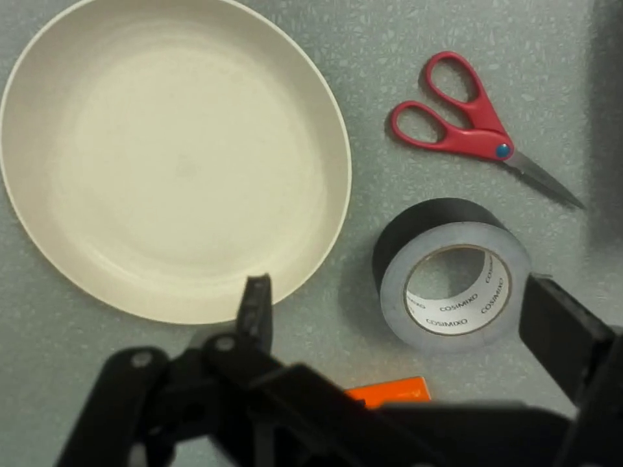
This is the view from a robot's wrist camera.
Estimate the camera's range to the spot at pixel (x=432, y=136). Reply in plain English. The picture puts the spot at pixel (x=432, y=136) at a depth of 36.8cm.
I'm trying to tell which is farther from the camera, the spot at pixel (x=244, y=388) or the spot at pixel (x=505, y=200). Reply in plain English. When the spot at pixel (x=244, y=388) and the spot at pixel (x=505, y=200) are compared by camera distance, the farther is the spot at pixel (x=505, y=200).
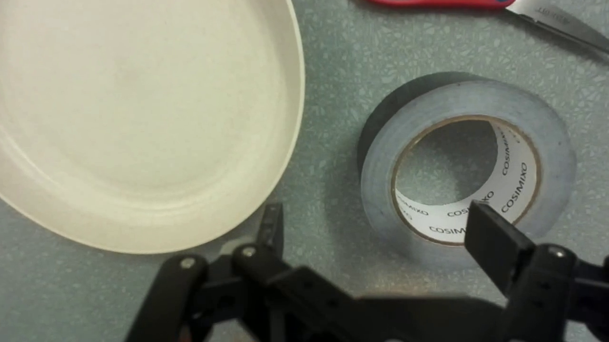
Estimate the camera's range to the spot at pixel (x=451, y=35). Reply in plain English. The picture puts the spot at pixel (x=451, y=35) at a depth of 21.8cm.
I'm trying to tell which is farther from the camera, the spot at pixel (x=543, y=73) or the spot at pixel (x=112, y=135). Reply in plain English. When the spot at pixel (x=543, y=73) and the spot at pixel (x=112, y=135) are compared by camera distance, the farther is the spot at pixel (x=112, y=135).
